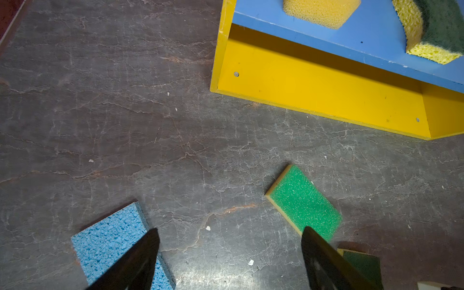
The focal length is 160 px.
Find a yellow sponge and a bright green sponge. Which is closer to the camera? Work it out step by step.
Yellow sponge: pixel (329, 13), depth ≈ 16.6 cm
Bright green sponge: pixel (293, 195), depth ≈ 26.0 cm
Depths: 16.6 < 26.0
Closer to the camera: yellow sponge
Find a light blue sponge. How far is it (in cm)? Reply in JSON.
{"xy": [104, 242], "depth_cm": 20.1}
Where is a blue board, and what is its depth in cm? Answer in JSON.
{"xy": [373, 26], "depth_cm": 19.7}
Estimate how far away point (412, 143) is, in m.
0.365
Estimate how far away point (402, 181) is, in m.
0.336
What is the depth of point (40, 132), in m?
0.225
